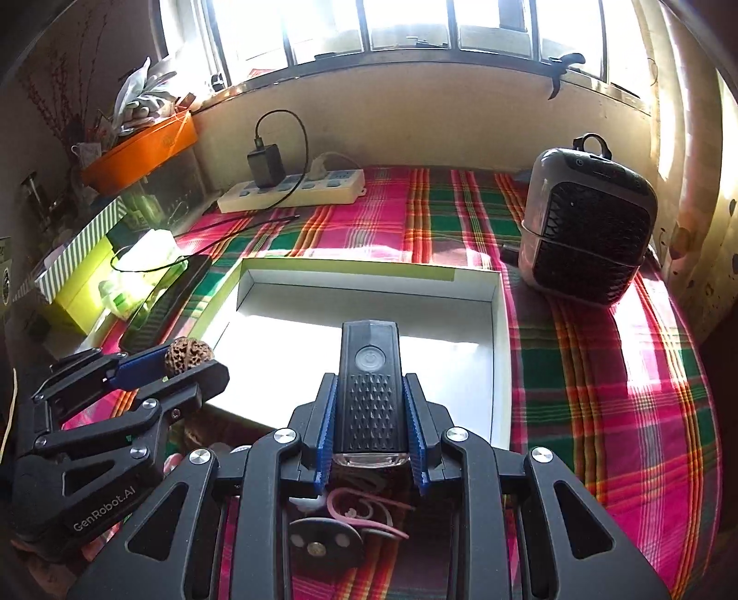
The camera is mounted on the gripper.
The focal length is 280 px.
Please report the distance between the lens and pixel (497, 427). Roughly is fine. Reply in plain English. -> In this image, the depth of pixel (497, 427) is roughly 15 cm.
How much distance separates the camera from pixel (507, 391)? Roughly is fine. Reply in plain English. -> Pixel (507, 391) has a depth from the camera of 15 cm.
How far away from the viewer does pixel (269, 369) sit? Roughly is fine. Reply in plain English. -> Pixel (269, 369) has a depth from the camera of 22 cm.
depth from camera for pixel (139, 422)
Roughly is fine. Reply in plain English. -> The image puts pixel (139, 422) at a depth of 8 cm.
